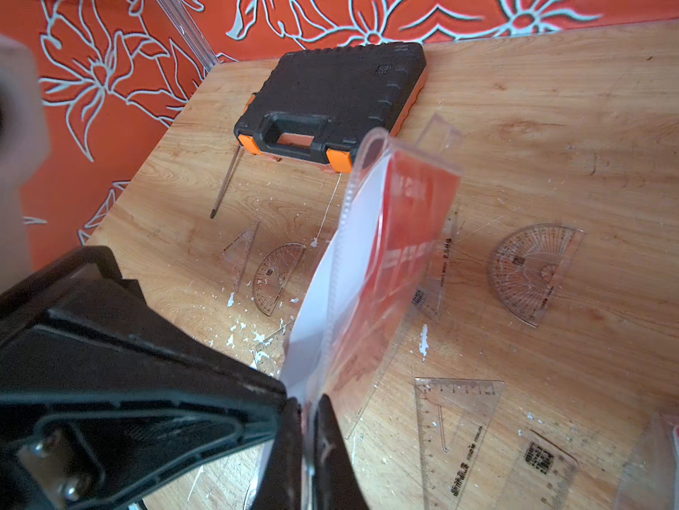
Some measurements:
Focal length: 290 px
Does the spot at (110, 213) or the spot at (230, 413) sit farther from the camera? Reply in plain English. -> Comparing the spot at (230, 413) and the spot at (110, 213), the more distant object is the spot at (110, 213).
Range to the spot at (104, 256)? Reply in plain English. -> The spot at (104, 256) has a depth from the camera of 0.111 m.
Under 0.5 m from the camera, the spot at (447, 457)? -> Yes.
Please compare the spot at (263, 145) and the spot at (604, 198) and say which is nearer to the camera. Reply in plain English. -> Looking at the spot at (263, 145) and the spot at (604, 198), the camera sits closer to the spot at (604, 198).
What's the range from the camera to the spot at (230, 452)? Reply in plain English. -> Measured from the camera, the spot at (230, 452) is 0.097 m away.
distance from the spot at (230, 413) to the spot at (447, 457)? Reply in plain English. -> Taking depth into account, the spot at (230, 413) and the spot at (447, 457) are 0.226 m apart.
